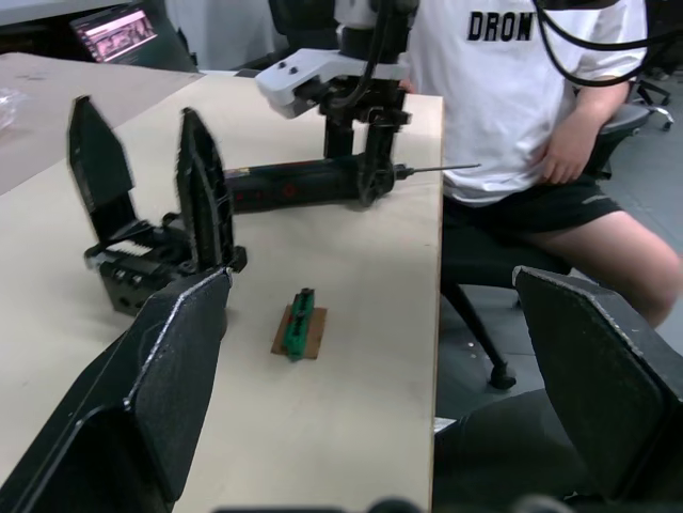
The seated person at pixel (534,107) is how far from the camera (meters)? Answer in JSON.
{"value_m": 0.804}

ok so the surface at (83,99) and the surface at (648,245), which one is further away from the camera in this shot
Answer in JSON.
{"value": "surface at (648,245)"}

